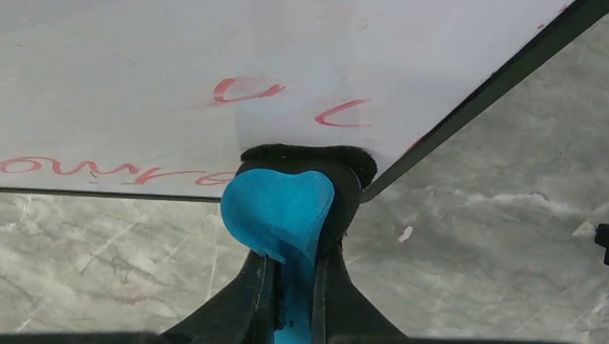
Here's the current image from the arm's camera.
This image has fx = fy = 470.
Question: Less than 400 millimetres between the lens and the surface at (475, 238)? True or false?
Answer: true

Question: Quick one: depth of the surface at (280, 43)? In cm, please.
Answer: Maybe 8.2 centimetres.

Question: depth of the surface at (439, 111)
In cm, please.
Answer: The surface at (439, 111) sits about 10.0 centimetres away.

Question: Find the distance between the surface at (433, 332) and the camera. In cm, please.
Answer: Estimated at 21.0 centimetres.

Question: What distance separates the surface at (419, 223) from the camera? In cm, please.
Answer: 19.9 centimetres.

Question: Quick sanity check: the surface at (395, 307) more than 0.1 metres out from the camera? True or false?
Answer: true

